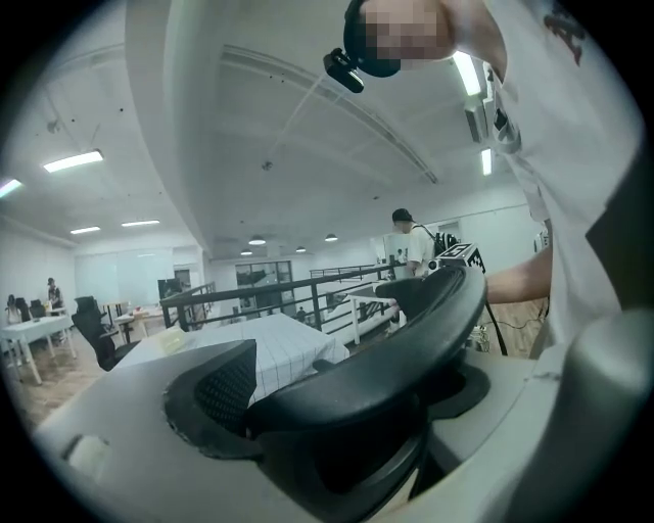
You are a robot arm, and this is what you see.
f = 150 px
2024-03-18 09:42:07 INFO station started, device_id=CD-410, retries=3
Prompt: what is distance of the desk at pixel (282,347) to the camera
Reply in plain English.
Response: Around 0.73 m.

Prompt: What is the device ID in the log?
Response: The device ID in the log is CD-410.

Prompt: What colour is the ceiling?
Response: The ceiling is white.

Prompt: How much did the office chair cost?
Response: Can't tell from the photo.

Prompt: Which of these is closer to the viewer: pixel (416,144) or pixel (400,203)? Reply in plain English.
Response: Pixel (416,144).

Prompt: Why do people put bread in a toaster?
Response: People put bread in a toaster to make it warm, brown and crisp.

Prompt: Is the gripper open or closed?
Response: I can't tell for sure whether the gripper is open or closed.

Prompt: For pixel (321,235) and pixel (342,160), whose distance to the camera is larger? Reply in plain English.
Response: Looks like pixel (321,235).

